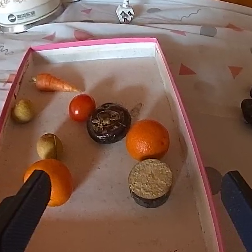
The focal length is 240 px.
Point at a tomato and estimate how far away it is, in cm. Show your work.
Pixel: (82, 107)
Edge pixels: (70, 118), (91, 97)
Apparent span = √((91 − 70)² + (118 − 97)²) = 30 px
Actual span ≈ 3.0 cm
Depth = focal length × actual span / apparent span = 240 × 3.0 / 30 = 24.0 cm
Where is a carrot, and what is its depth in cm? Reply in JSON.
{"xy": [55, 84], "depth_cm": 27.9}
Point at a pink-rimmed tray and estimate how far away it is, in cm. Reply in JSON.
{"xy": [178, 104], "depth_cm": 24.1}
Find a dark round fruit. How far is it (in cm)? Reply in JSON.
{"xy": [109, 123], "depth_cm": 22.6}
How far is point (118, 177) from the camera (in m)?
0.210
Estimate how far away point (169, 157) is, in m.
0.226
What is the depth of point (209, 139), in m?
0.248
